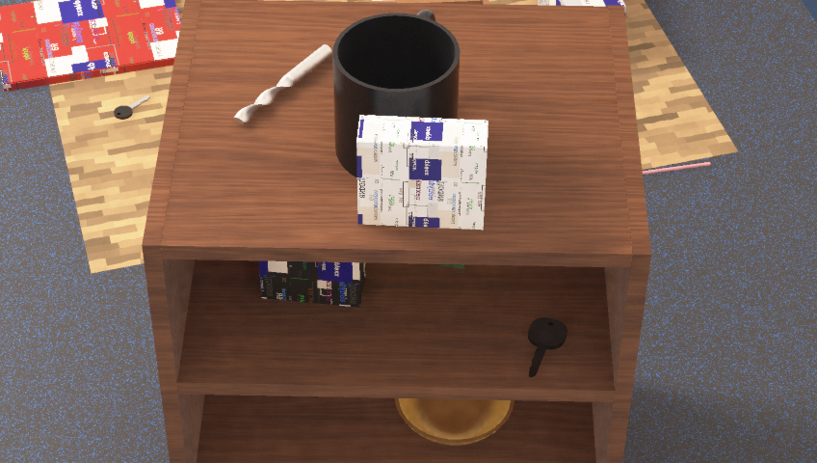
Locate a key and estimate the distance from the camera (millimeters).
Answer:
(127, 110), 1914 millimeters

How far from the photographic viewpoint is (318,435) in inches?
55.75

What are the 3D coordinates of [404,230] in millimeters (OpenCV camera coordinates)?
(-3, -1, 1198)

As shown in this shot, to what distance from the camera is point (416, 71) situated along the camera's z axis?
1258mm

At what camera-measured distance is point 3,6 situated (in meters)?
2.03

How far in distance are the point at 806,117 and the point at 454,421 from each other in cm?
68.1

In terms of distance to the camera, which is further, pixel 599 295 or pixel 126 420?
pixel 126 420

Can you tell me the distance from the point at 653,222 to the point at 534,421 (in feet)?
1.41

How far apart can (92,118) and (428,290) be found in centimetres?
68.1

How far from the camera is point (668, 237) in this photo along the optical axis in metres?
1.79

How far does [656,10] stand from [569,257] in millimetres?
921

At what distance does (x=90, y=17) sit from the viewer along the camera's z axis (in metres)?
2.02

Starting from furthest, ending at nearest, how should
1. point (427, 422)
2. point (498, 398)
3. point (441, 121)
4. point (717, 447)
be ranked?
point (717, 447), point (427, 422), point (498, 398), point (441, 121)

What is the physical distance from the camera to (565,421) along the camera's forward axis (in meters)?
1.43

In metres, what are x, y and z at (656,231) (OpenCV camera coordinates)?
(0.242, 0.000, 1.793)

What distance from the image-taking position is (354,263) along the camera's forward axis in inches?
51.18

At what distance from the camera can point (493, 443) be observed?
55.58 inches

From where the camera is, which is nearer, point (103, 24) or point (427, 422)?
point (427, 422)
